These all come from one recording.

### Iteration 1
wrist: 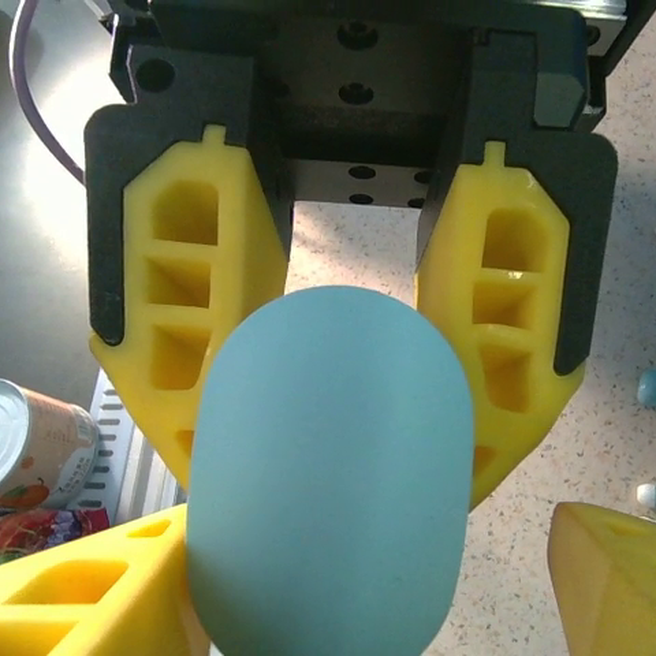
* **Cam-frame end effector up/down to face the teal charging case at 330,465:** up

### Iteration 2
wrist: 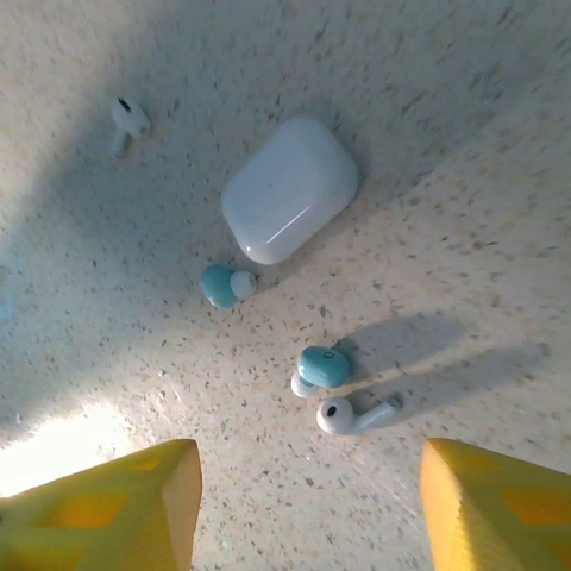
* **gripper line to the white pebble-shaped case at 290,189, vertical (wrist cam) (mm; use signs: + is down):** -27
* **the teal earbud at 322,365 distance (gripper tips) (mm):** 90

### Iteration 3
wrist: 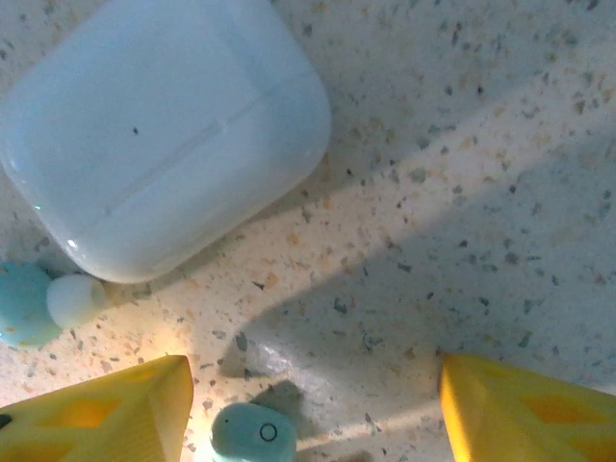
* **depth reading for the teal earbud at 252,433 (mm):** 88
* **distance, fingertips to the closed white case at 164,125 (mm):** 66
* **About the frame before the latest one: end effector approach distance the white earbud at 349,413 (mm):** 71
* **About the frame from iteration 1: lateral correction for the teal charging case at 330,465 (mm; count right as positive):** -8
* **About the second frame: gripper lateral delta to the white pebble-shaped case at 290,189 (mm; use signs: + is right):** -7
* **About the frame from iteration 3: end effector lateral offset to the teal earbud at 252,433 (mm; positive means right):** -15
